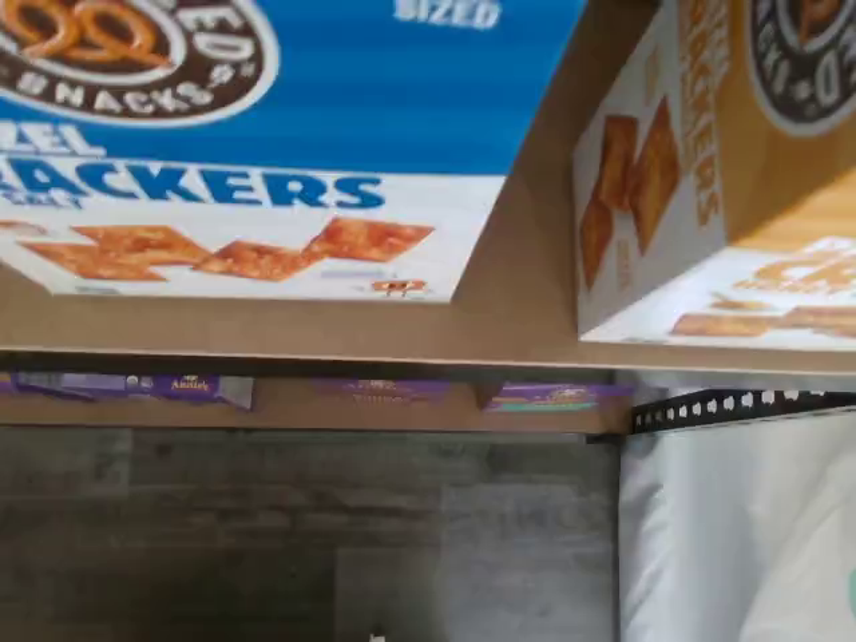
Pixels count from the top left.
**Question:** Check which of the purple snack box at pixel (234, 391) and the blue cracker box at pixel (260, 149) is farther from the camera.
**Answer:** the purple snack box

